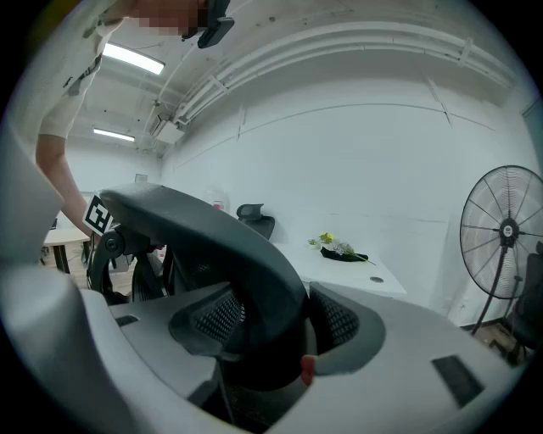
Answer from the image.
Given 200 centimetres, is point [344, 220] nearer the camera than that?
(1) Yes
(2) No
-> 1
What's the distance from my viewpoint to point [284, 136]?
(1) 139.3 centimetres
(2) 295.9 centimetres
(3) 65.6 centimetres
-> 1
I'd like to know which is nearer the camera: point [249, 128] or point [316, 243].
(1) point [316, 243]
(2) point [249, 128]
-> 1
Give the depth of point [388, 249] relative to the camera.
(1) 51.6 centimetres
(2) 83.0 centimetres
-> 2
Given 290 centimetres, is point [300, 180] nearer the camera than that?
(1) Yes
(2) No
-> 1
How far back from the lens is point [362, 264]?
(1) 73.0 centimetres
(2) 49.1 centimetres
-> 1
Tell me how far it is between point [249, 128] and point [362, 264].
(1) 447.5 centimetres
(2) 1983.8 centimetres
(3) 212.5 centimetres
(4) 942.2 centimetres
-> 3
